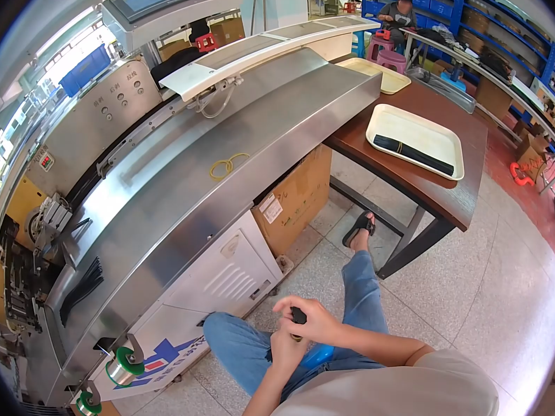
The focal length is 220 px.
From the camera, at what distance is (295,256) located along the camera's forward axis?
115.7cm

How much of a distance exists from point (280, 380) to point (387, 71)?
111.4 cm

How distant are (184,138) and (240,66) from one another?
8.42 inches

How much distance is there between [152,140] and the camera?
1.445 feet

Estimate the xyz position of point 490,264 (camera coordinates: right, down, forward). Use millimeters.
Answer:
(1478, 375, 905)

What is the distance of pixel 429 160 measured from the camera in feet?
1.472

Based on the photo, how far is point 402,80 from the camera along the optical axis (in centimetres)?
68.9

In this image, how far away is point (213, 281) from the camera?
49.9cm

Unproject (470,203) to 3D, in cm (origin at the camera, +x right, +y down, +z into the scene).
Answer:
(49.6, -2.0, 38.9)

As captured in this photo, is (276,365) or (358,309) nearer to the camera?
(276,365)

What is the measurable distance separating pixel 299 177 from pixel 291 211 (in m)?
0.157

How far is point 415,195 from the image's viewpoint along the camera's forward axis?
46.4 cm

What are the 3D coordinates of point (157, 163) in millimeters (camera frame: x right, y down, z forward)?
(-280, -105, 439)

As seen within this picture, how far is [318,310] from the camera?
1.008 ft

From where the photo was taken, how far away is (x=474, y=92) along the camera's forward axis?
158.9 centimetres

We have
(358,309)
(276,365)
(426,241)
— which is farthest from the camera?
(358,309)

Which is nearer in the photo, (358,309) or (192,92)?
(192,92)

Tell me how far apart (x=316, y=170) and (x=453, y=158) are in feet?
1.781

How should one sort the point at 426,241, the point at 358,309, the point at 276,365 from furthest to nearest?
the point at 358,309 > the point at 426,241 > the point at 276,365

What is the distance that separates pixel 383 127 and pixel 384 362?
0.572 meters

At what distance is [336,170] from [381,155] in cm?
91.7

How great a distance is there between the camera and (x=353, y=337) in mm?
292
